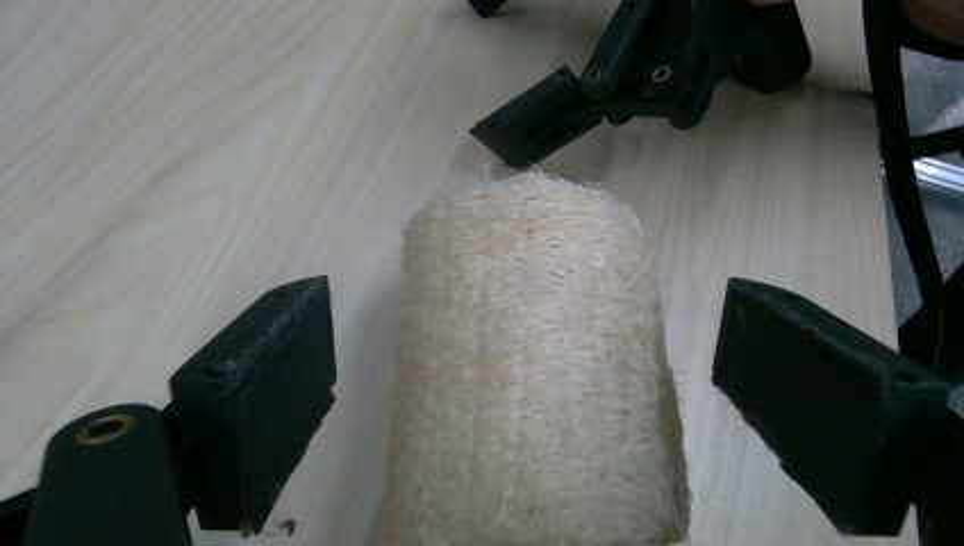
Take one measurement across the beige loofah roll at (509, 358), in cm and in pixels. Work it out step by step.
Physical span ≈ 5.3 cm
Edge pixels: (401, 360), (665, 357)
Span in pixels = √((665 − 401)² + (360 − 357)²) = 264 px
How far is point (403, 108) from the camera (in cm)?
20.0
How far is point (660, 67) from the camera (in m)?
0.134
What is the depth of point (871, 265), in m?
0.178
